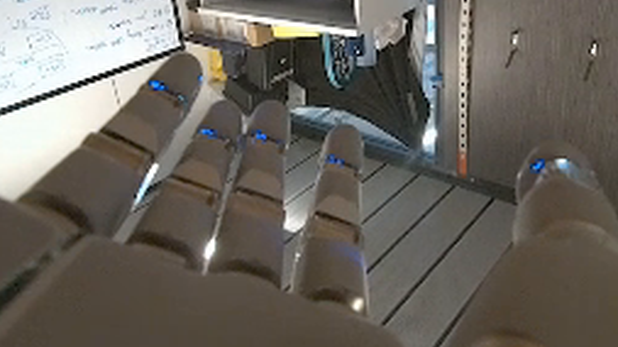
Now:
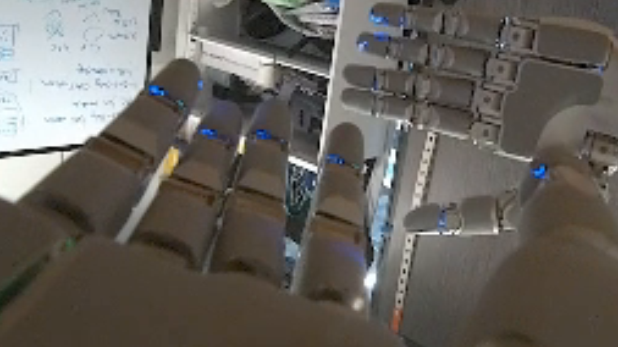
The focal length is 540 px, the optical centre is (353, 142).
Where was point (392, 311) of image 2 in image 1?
[457, 157]
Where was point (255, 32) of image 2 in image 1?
out of view
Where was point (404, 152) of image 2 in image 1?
out of view
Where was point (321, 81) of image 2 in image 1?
out of view
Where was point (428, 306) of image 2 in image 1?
[492, 144]
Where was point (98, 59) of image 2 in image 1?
out of view
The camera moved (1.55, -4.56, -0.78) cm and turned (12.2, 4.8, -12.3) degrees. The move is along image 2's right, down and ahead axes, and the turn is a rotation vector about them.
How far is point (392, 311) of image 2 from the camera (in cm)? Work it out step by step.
In image 1: (457, 157)
Lens distortion: small, but non-square pixels can throw off triangulation
Depth by eye ~ 241.8 cm
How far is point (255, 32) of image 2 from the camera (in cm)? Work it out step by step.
In image 1: out of view, so can't triangulate
Depth by eye ~ 243.1 cm
